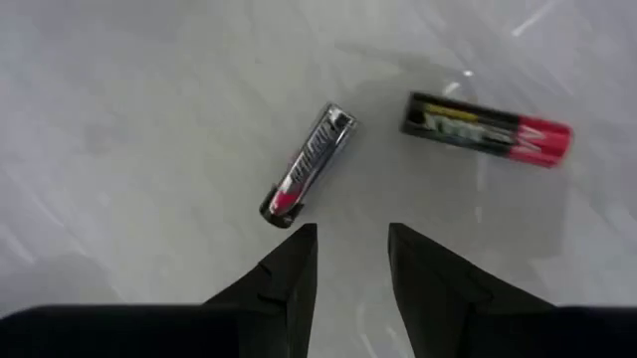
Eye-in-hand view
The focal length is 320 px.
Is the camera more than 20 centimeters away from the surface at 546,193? no
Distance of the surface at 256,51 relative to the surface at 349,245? around 8.4 centimeters
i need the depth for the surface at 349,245 around 13.1 centimeters
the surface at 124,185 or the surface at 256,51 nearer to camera the surface at 256,51
